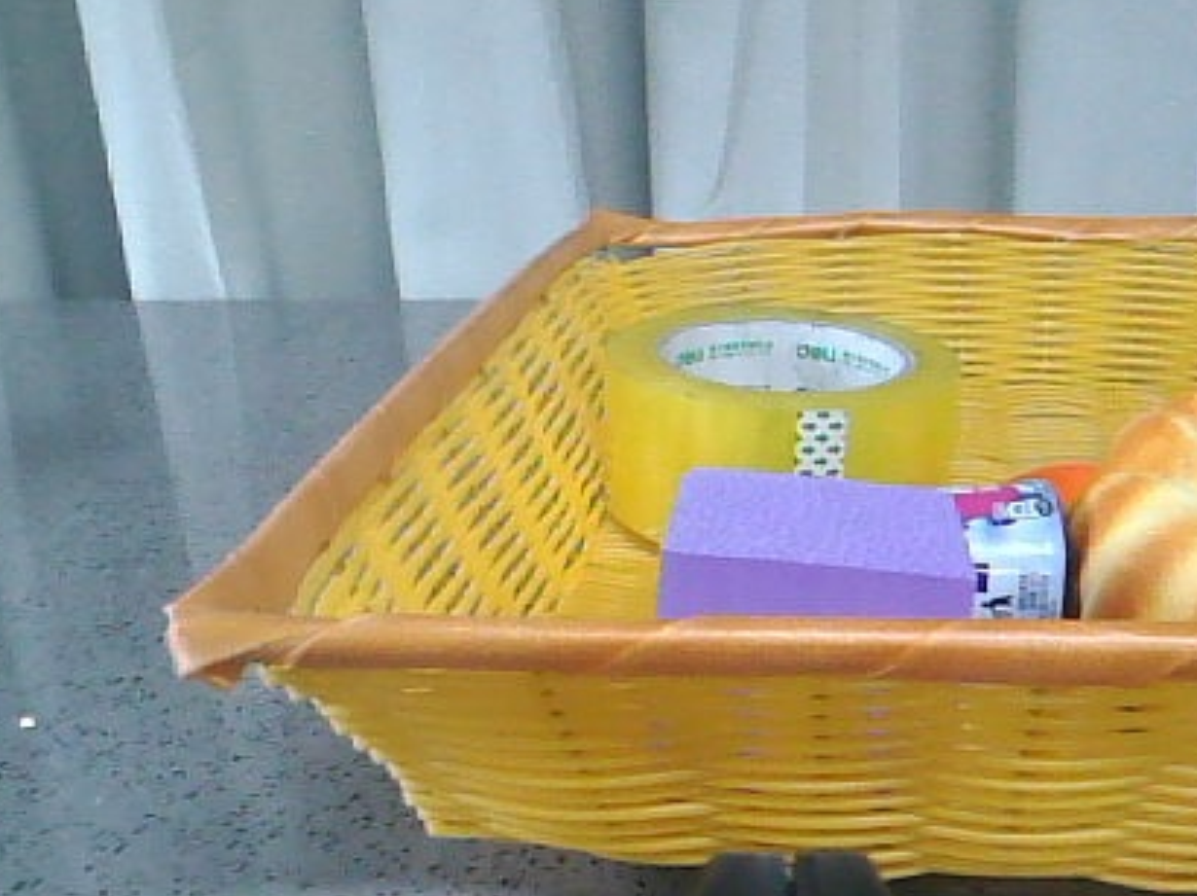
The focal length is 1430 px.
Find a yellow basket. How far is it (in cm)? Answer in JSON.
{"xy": [442, 585], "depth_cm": 32.4}
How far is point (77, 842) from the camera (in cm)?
31.3
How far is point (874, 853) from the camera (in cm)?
27.3
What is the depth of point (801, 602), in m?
0.27
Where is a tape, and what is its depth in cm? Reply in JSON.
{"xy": [716, 386], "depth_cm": 41.0}
